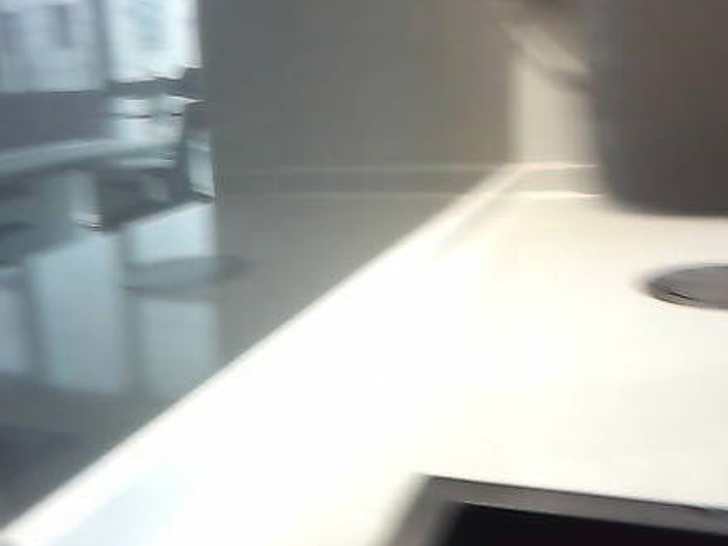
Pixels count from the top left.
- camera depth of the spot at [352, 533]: 0.38 m
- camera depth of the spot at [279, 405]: 0.50 m
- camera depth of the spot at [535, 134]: 1.35 m
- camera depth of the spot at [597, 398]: 0.52 m
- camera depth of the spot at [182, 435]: 0.39 m
